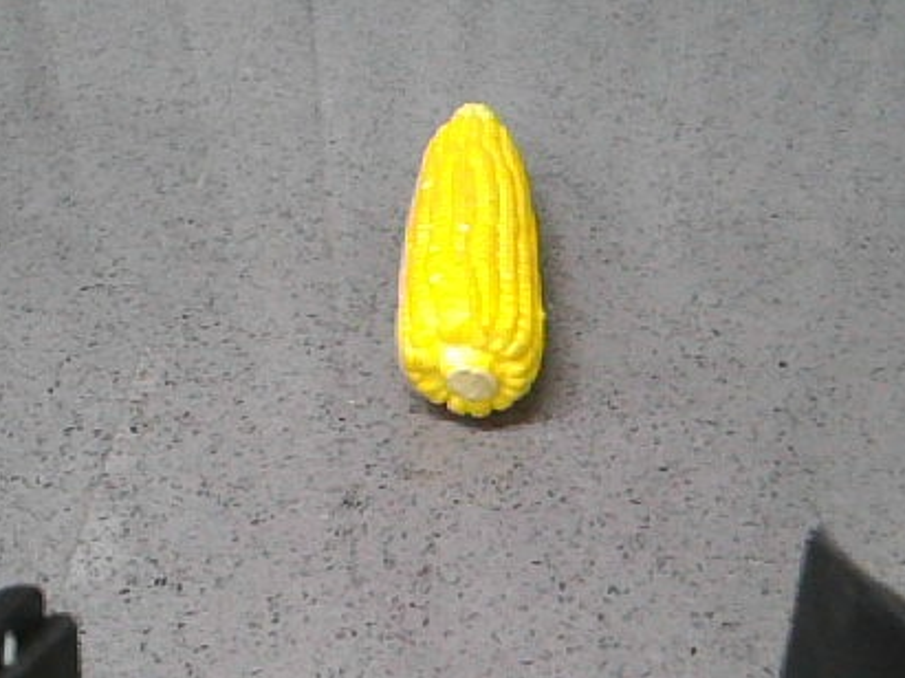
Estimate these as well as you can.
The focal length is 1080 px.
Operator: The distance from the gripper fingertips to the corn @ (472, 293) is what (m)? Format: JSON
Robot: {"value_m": 0.249}
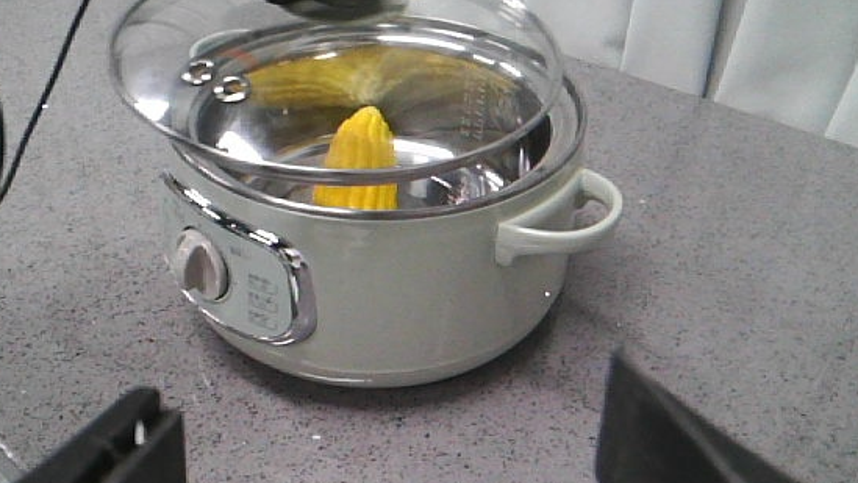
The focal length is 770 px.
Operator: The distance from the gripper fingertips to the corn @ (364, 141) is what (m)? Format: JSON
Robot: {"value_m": 0.378}
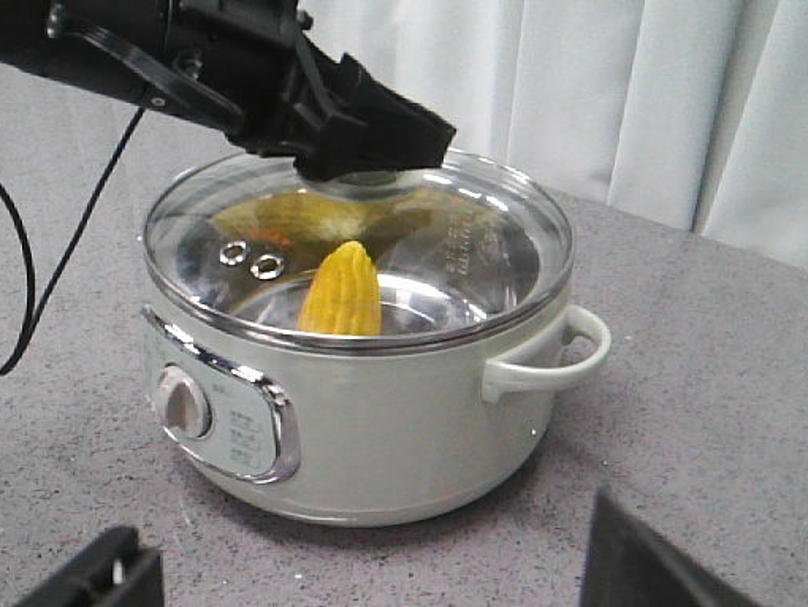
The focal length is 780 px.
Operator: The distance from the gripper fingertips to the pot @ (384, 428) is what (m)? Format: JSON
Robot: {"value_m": 0.252}
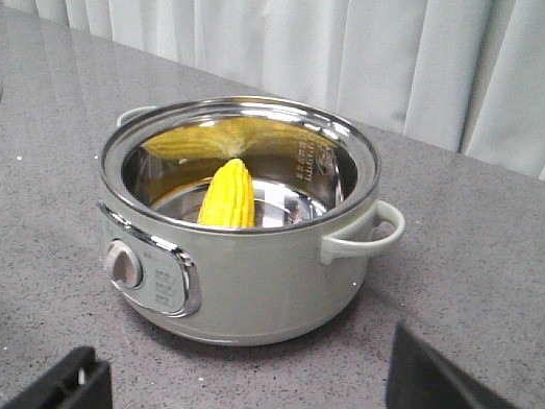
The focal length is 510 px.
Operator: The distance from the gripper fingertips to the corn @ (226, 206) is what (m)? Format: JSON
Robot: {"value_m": 0.335}
